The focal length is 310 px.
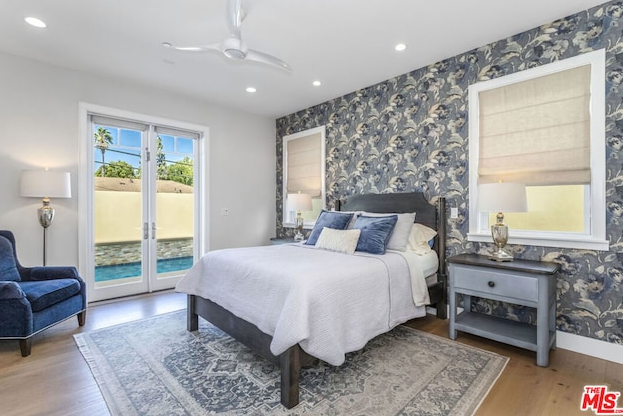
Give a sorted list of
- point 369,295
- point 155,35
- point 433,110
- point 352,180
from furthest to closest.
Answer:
point 352,180 > point 433,110 > point 155,35 > point 369,295

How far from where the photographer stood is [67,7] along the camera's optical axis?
2.56m

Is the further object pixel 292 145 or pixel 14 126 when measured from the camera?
pixel 292 145

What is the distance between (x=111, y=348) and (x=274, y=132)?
4.24 m

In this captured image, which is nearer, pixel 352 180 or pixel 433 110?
pixel 433 110

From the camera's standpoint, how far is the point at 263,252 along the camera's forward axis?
120 inches

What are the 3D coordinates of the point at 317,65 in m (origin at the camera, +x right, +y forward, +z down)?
(0.07, 3.67, -1.68)

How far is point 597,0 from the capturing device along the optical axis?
2.51 metres

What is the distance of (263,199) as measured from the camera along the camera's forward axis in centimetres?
568

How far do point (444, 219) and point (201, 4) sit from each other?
312cm

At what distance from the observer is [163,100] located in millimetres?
4464

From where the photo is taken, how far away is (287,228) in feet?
18.5

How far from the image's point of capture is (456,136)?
11.2 ft

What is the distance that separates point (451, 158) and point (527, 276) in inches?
57.9

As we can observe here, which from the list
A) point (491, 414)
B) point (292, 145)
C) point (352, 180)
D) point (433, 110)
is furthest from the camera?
point (292, 145)

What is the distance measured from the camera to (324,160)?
4920 mm

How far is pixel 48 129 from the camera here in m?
3.58

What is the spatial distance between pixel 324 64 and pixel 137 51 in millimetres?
2032

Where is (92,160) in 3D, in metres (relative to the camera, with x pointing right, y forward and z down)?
(-2.82, 3.99, -0.61)

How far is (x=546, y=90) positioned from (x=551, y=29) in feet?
1.75

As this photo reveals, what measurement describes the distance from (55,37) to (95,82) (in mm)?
917

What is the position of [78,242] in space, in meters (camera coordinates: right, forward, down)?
(-2.84, 3.78, 0.42)

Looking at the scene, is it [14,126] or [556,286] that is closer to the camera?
[556,286]
